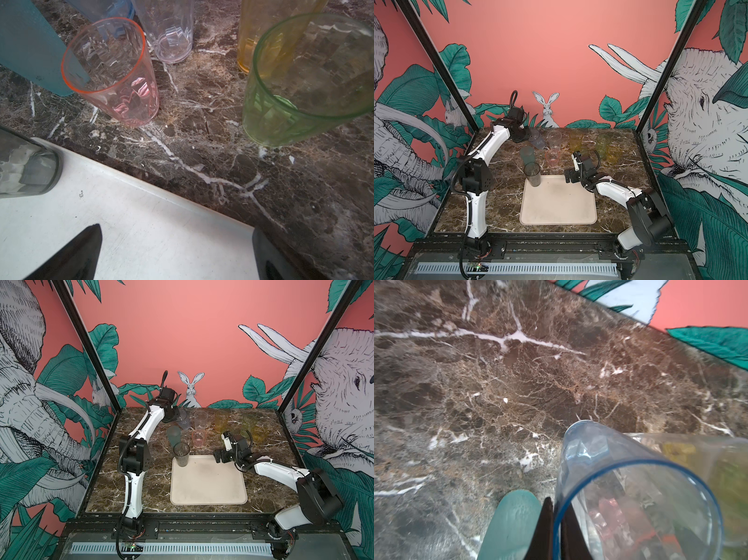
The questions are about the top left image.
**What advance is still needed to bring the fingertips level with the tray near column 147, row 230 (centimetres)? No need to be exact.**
6 centimetres

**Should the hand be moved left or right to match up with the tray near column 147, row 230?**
Left

